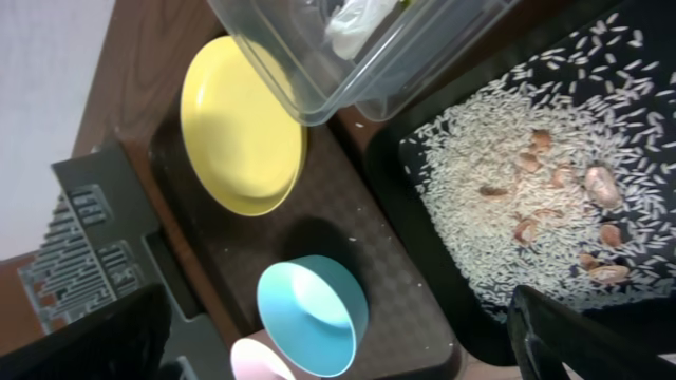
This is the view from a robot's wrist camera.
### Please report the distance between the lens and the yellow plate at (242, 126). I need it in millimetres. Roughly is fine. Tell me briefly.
The distance from the camera to the yellow plate at (242, 126) is 375 millimetres.

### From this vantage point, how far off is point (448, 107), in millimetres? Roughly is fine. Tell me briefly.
In camera coordinates, point (448, 107) has a depth of 248 millimetres.

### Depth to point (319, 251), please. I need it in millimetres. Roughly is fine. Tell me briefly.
Relative to the camera, point (319, 251) sits at a depth of 358 millimetres.

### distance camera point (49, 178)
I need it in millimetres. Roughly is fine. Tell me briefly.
Along the camera's viewing axis, point (49, 178) is 721 millimetres out.

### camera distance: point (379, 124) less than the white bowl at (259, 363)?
yes

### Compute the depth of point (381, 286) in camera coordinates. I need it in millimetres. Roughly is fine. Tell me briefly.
Point (381, 286) sits 322 millimetres from the camera.

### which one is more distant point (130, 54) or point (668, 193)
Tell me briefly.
From the camera's viewpoint, the farther of point (130, 54) and point (668, 193) is point (130, 54).

